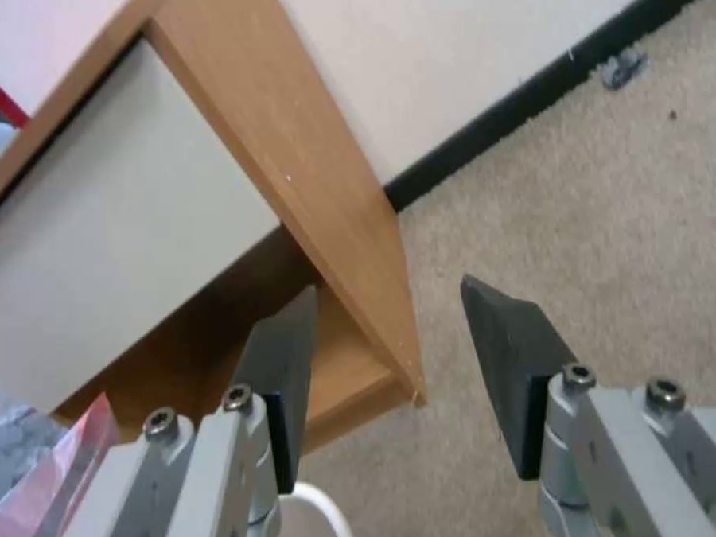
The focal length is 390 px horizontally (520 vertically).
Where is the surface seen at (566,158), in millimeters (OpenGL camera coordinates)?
(319, 126, -593)

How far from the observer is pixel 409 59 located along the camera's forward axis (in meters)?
0.633

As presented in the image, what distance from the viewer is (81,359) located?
429 mm

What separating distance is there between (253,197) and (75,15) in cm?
44.7

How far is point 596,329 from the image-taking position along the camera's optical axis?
440 millimetres

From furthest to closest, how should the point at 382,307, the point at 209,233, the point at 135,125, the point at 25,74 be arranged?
the point at 25,74
the point at 382,307
the point at 209,233
the point at 135,125

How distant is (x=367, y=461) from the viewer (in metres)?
0.520

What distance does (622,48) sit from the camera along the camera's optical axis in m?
0.638

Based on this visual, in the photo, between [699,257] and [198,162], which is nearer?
[198,162]

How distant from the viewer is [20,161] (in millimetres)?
298

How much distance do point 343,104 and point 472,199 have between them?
0.816 ft

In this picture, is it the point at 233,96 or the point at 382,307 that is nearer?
the point at 233,96

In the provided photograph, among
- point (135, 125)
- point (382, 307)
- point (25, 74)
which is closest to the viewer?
point (135, 125)

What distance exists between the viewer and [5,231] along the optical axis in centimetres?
34.2

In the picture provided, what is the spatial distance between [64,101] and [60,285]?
0.537 feet

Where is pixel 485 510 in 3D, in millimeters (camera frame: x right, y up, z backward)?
(136, -193, -409)

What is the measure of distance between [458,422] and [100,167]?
1.389ft

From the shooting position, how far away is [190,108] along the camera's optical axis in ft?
1.020

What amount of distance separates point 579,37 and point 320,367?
57.8 cm

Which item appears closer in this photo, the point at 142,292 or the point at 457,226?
the point at 142,292

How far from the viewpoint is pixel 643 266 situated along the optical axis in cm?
44.8

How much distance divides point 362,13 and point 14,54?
20.84 inches

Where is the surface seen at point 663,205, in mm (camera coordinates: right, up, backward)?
(376, 58, -472)
